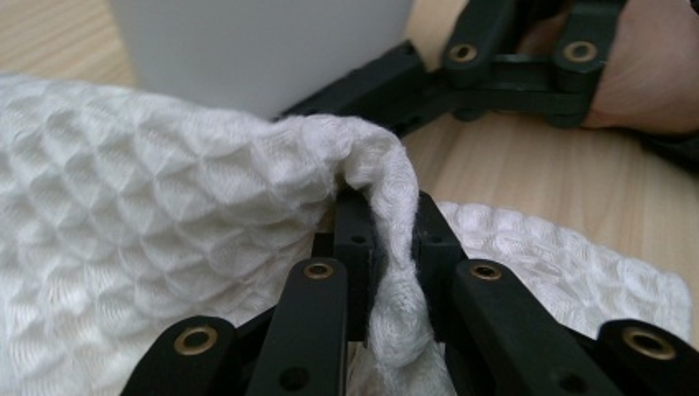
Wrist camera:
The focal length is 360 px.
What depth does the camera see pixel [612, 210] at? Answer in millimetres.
158 mm
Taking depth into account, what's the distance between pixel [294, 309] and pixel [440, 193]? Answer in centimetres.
10.0 cm
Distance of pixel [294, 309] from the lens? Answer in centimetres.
6.0 cm
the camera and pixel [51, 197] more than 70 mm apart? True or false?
True
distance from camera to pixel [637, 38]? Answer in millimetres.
125 mm
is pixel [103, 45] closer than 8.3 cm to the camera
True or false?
False
